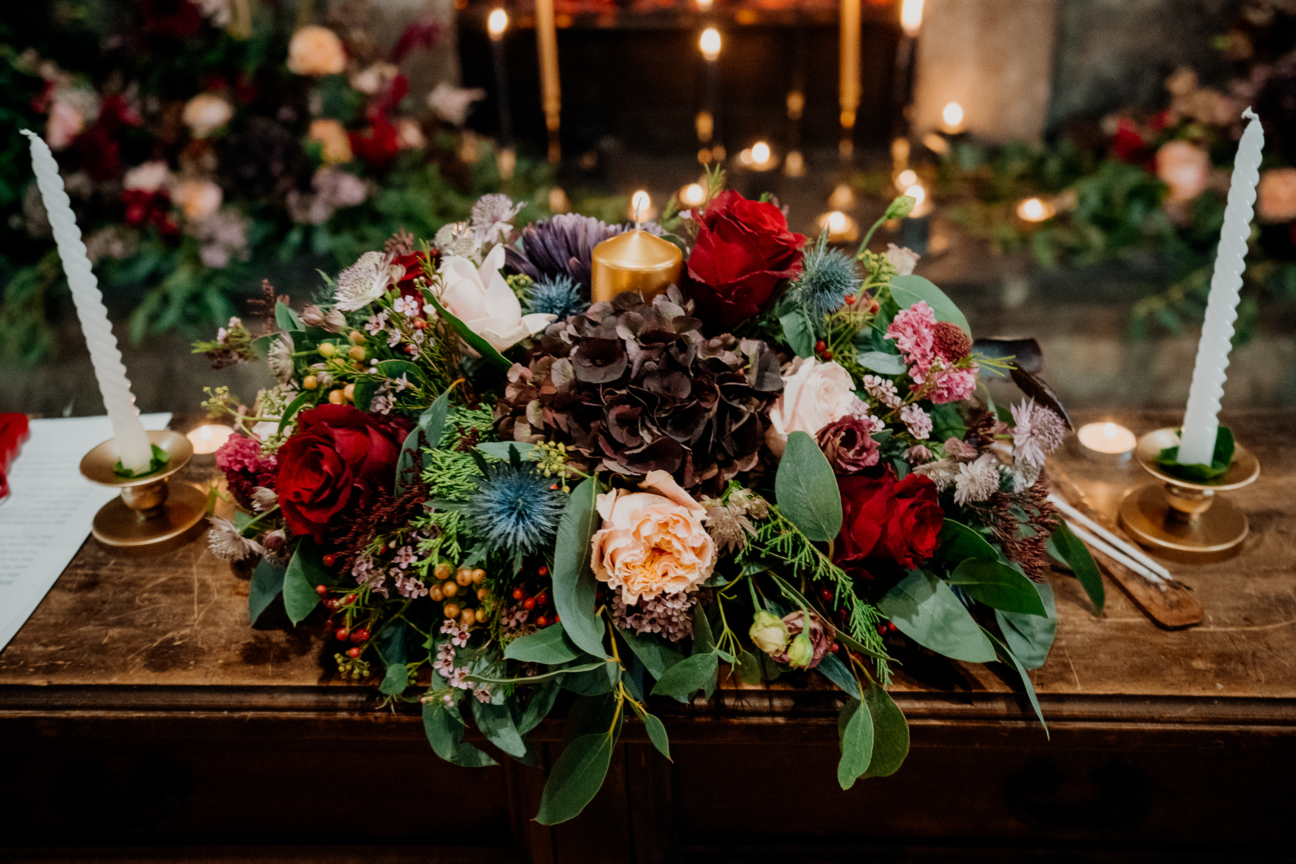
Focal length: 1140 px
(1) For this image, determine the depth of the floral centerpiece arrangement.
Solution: Estimated at 650 mm.
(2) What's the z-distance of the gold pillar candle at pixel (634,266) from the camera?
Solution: 695 mm.
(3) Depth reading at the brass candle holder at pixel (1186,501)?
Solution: 809 mm or so.
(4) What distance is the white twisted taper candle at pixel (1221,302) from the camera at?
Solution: Looks like 745 mm.
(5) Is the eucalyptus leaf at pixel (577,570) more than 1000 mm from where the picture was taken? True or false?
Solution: false
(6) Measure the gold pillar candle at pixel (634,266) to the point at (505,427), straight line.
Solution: Estimated: 126 mm.
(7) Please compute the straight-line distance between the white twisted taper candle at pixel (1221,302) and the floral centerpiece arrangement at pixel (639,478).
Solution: Roughly 407 mm.
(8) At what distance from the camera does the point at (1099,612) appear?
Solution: The camera is 739 mm from the point at (1099,612).
